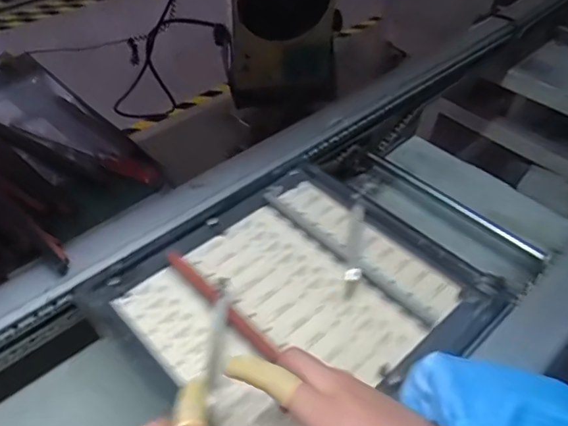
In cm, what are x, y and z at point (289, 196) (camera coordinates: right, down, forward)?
(0.4, -1.9, 58.9)

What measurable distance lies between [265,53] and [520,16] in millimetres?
624

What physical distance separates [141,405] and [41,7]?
2440mm

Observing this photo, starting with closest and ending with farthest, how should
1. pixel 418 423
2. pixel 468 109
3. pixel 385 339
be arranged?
pixel 418 423 < pixel 385 339 < pixel 468 109

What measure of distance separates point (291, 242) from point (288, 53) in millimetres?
330

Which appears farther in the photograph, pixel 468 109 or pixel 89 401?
pixel 468 109

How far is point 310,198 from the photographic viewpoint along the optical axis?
1.951 feet

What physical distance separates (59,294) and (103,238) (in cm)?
7.2

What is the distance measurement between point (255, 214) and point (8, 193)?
0.887 ft

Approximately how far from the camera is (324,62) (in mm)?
771

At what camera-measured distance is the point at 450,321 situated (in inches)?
19.57

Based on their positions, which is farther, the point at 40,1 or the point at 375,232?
the point at 40,1

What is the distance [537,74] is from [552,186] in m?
0.24

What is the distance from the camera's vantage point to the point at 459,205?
28.08 inches

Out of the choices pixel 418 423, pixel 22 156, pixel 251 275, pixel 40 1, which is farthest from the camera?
pixel 40 1

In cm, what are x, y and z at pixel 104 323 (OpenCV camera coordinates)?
(-16.3, 10.1, 45.2)

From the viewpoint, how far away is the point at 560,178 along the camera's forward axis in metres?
1.11

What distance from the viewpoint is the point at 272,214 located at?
0.55 meters

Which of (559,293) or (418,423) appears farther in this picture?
(559,293)

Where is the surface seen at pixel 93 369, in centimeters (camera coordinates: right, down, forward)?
(-20.1, 16.4, 52.1)

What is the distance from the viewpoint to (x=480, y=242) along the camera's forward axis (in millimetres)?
706

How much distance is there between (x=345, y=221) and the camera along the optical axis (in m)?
0.56

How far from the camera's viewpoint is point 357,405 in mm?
331
